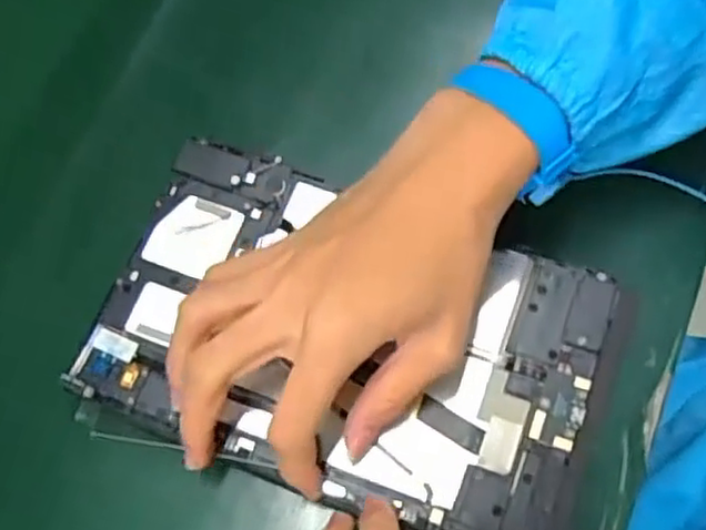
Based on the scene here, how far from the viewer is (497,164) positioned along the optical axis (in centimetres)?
32.3

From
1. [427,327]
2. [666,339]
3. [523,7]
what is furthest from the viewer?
[666,339]

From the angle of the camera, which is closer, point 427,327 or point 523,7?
point 427,327

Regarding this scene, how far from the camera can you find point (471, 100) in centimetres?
33.4

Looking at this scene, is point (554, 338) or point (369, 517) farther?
point (554, 338)

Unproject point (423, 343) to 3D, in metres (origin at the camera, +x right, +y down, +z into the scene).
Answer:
(0.030, 0.034, 0.327)

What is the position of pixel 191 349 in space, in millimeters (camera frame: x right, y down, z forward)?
(-70, 37, 333)

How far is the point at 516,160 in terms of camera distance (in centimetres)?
32.5

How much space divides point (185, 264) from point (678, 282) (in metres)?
0.260

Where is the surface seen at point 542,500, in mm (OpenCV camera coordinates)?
(87, 109, 347)

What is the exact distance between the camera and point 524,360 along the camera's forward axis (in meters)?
0.373

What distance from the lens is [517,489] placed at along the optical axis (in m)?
0.350

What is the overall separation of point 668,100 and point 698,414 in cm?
16.3

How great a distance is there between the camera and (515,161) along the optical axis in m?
0.325

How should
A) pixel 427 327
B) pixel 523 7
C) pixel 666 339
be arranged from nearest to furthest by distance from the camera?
pixel 427 327, pixel 523 7, pixel 666 339

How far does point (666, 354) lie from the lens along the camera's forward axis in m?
0.396

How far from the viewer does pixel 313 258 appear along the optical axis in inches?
12.77

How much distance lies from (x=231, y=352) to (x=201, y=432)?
0.141 feet

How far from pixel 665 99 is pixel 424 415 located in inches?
7.49

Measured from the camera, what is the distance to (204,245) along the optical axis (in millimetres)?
404

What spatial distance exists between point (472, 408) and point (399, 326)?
78 millimetres

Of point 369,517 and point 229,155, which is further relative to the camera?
point 229,155
